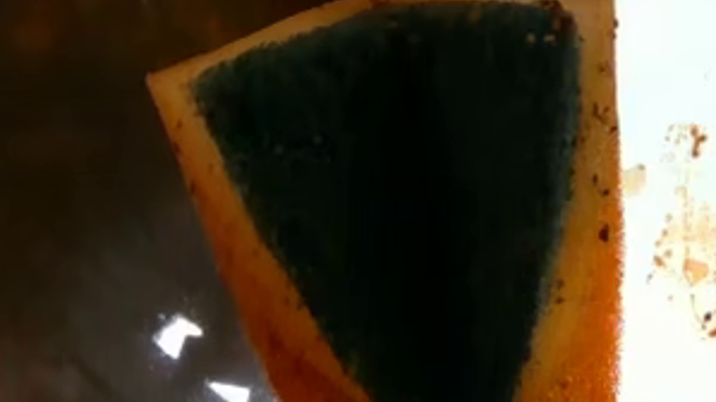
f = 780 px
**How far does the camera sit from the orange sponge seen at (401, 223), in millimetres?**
91 mm

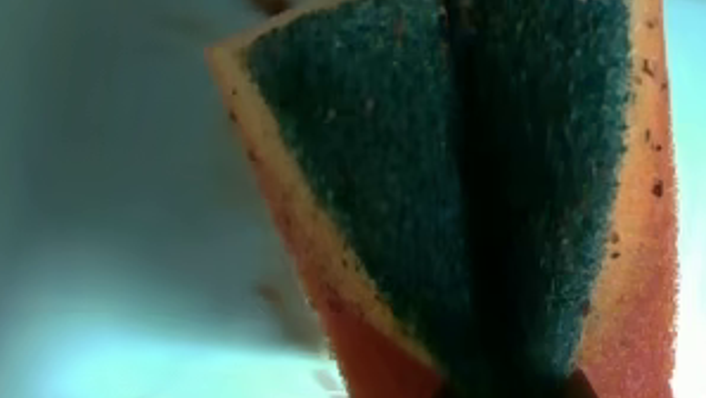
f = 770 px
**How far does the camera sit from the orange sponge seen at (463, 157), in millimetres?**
84 mm

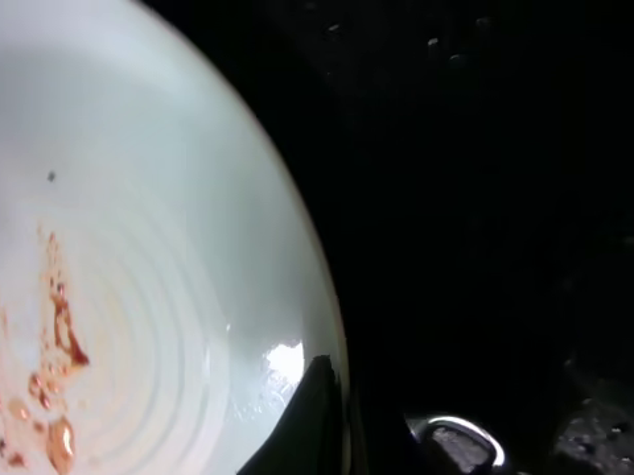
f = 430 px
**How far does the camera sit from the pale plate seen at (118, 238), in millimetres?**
113 mm

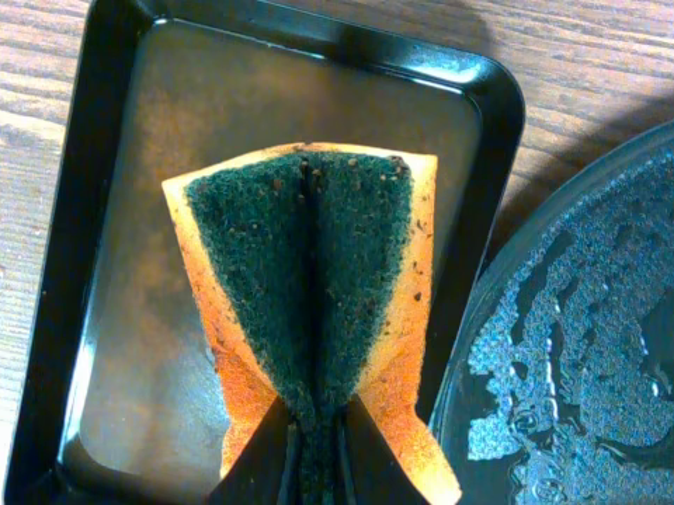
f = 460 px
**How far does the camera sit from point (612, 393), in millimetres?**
244 mm

